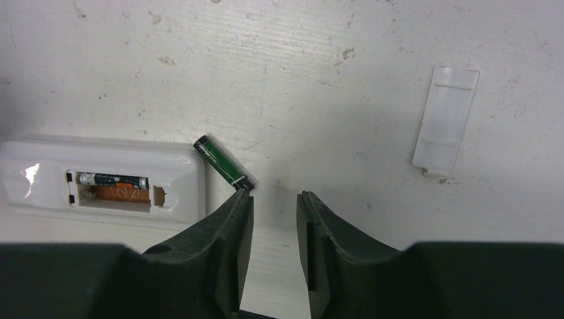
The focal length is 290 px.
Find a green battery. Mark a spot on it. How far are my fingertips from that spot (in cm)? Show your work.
Where the fingertips would meet: at (274, 194), depth ≈ 14.9 cm
Green battery: at (208, 149), depth ≈ 16.8 cm
Ahead = object depth - fingertip depth = 16.8 - 14.9 = 1.9 cm
Right of the fingertips ≈ -3.9 cm
Down from the fingertips ≈ -2.4 cm
Distance = sqrt(ahead^2 + right^2 + down^2) = sqrt(1.9^2 + (-3.9)^2 + (-2.4)^2) = 5.0 cm
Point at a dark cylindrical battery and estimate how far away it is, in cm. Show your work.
Pixel: (88, 179)
Edges: (78, 178), (148, 183)
Span in the image = sqrt((148 - 78)^2 + (183 - 178)^2) = 70 px
Actual span ≈ 4.3 cm
Depth = focal length * actual span / span in the image = 290 * 4.3 / 70 = 17.8 cm
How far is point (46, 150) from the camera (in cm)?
17.2
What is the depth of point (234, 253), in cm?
10.2
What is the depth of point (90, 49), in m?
0.171
